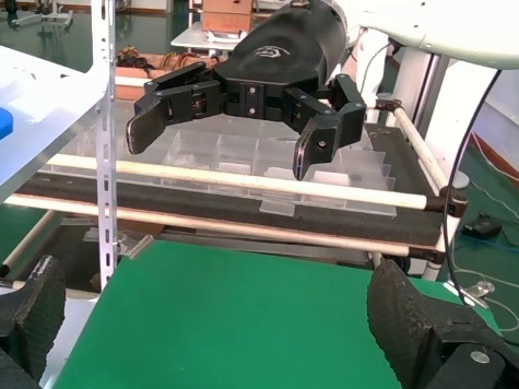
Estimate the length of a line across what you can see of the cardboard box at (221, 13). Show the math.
Physical size ≈ 31.7 cm
Edges: (202, 13), (251, 13)
Size in the image = 251 - 202 = 49 px
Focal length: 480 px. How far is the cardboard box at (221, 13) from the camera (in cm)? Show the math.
Distance from the camera = focal length · physical size / size in the image = 480 · 31.7 / 49 = 310.5 cm
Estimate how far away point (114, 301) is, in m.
0.71
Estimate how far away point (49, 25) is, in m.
5.60
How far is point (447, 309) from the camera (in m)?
0.13
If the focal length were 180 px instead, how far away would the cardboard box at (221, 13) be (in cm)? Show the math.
Distance from the camera = focal length · physical size / size in the image = 180 · 31.7 / 49 = 116.4 cm
